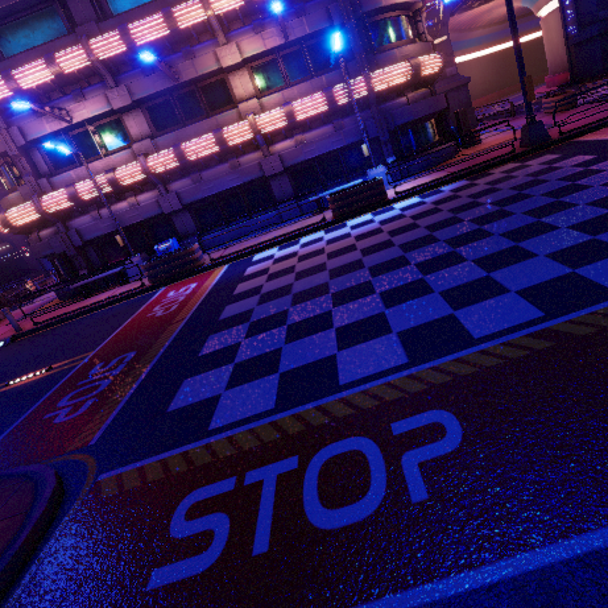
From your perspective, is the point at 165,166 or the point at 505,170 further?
the point at 165,166

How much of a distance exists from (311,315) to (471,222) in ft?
15.6

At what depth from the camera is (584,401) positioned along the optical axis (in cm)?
358

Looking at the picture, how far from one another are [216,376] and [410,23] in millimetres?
20051

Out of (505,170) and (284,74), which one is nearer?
(505,170)

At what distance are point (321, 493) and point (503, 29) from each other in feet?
282

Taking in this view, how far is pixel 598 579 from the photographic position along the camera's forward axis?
2.39m

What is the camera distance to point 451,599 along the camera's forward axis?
2.65 metres

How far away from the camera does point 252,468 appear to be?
182 inches

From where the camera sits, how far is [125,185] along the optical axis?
19.3 meters

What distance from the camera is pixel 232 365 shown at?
735 cm

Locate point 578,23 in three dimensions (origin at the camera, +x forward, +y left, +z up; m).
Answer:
(36.72, -26.15, 26.80)

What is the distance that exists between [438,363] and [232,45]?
57.7ft

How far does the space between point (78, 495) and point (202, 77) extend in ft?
57.9

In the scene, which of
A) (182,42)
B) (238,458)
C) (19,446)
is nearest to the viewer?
(238,458)

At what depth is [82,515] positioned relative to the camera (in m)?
5.12

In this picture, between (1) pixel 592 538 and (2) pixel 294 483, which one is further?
(2) pixel 294 483

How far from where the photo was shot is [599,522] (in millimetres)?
2654

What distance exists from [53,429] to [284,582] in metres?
6.14

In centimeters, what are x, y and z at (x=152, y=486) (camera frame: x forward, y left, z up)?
(509, 169, -205)

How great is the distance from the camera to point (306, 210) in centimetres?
1989

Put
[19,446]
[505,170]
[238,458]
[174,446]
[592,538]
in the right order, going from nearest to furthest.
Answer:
1. [592,538]
2. [238,458]
3. [174,446]
4. [19,446]
5. [505,170]

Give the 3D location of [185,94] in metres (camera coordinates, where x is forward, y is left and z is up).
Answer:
(19.00, 5.18, 9.38)
